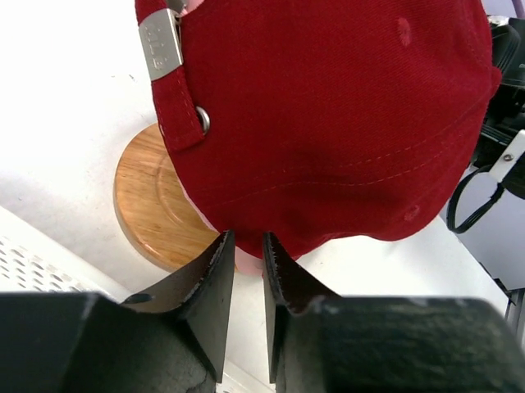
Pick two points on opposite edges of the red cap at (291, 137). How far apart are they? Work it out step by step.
Actual size ≈ 13.4 cm
Endpoints: (162, 137), (478, 137)
Size in pixels = 478 − 162 = 316 px
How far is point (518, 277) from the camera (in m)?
0.511
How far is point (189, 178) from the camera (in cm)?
13.5
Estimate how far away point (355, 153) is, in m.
0.116
